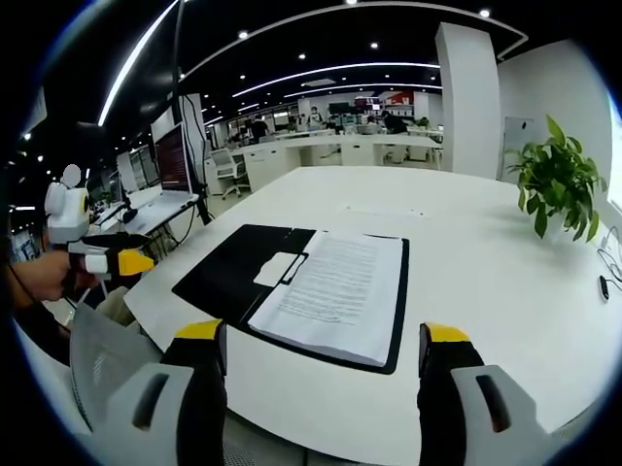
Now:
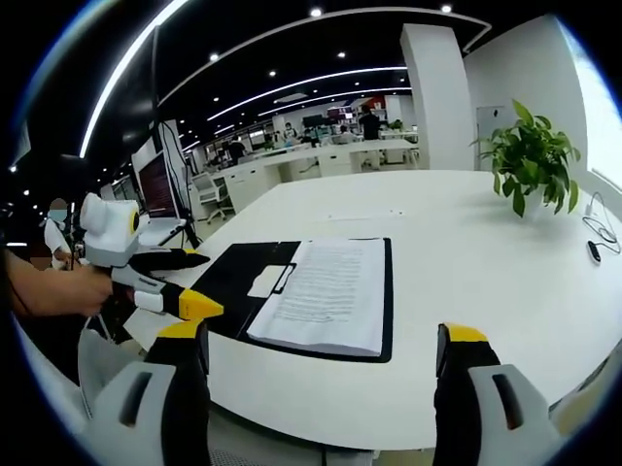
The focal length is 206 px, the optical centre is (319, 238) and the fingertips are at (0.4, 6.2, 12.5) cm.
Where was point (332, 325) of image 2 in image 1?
[338, 327]
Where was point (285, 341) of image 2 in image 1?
[287, 337]
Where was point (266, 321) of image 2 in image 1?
[270, 313]
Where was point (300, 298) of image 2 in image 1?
[308, 293]
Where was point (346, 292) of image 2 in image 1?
[357, 293]
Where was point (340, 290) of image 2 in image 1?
[351, 290]
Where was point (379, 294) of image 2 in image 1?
[391, 299]
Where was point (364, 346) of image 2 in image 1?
[369, 354]
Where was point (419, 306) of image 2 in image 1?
[430, 317]
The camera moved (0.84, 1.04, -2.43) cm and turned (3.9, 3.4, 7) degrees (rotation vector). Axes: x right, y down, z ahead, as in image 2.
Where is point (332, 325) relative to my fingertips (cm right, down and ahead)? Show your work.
Match in image 1: (338, 327)
Lens distortion: small
With the camera's turn undone = (338, 327) rotated by (-3.9, -3.4, -7) degrees = (338, 341)
Parallax in y = 341 - 325 = 16 px
Pixels from centre = 341 - 238 = 103 px
Depth = (focal length × move down - pixels from centre × move ahead) / parallax = (206 × 1.04 - 103 × (-2.43)) / 16 = (214.24 - (-250.29)) / 16 = 464.53 / 16 = 29.0 cm
Right of the camera ≈ 2.1 cm
Down from the camera ≈ 13.2 cm
Offset = (right, down, depth) - fingertips = (2.1, 13.2, 29.0) - (0.4, 6.2, 12.5) = (1.7, 7.0, 16.5) cm
Between the fingers? no
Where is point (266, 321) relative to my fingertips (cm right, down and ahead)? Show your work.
Match in image 1: (270, 313)
Lens distortion: too large to triangulate
Estimated depth ≈ 32.1 cm
Right of the camera ≈ -8.9 cm
Down from the camera ≈ 14.2 cm
Offset = (right, down, depth) - fingertips = (-8.9, 14.2, 32.1) - (0.4, 6.2, 12.5) = (-9.3, 8.0, 19.6) cm
Between the fingers? no
